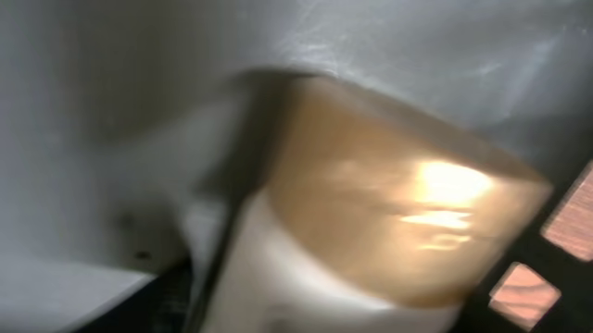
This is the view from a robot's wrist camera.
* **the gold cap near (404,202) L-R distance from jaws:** Right by 2.5 cm.
